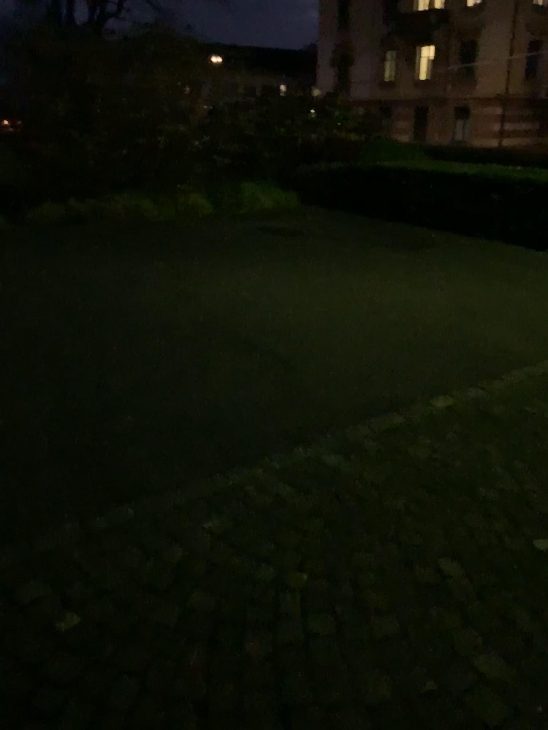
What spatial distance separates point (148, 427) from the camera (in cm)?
288

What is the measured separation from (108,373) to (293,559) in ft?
6.06

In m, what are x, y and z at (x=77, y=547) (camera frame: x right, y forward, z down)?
(-0.66, 2.08, 0.65)

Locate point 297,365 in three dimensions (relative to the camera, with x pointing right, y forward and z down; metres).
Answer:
(0.14, 3.66, 0.05)

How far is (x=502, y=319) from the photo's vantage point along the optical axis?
4.55 meters

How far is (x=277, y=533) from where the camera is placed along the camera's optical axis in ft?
7.16

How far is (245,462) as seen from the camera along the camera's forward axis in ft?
8.65

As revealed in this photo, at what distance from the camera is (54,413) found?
3000mm

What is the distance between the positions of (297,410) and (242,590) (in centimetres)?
130

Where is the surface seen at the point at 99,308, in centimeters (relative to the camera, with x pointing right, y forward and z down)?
(-132, 468, -38)

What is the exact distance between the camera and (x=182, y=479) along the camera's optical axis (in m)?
2.49

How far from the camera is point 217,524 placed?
7.29ft

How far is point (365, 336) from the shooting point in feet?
13.6

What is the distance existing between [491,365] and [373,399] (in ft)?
3.01

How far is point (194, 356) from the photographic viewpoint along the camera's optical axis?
12.3 feet
